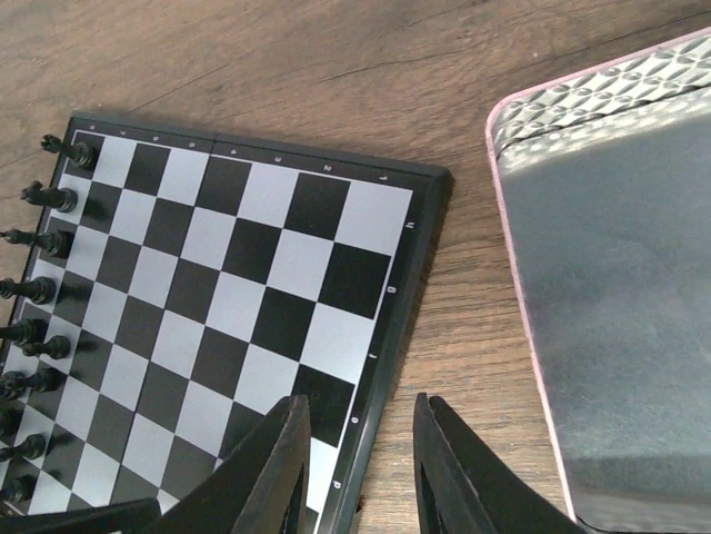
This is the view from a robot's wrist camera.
Q1. depth of the spot at pixel (306,244)
A: 0.225 meters
B: 0.144 meters
C: 0.553 meters
D: 0.353 meters
A1. A

Q2. How far back from the spot at pixel (249,389) is the spot at pixel (28,249) along the optical axis?
A: 0.056 meters
B: 0.014 meters
C: 0.111 meters
D: 0.028 meters
A2. C

Q3. I want to know how far the spot at pixel (182,159) is from the camera.
A: 0.266 meters
B: 0.107 meters
C: 0.169 meters
A3. A

Q4. how far is the spot at pixel (182,159) from the spot at pixel (306,244) in real life
A: 0.105 meters
B: 0.022 meters
C: 0.230 meters
D: 0.048 meters
A4. A

Q5. Is the spot at pixel (298,217) nearer to the camera than the spot at pixel (512,375), or the other way round?
A: the spot at pixel (512,375)
B: the spot at pixel (298,217)
A5. A

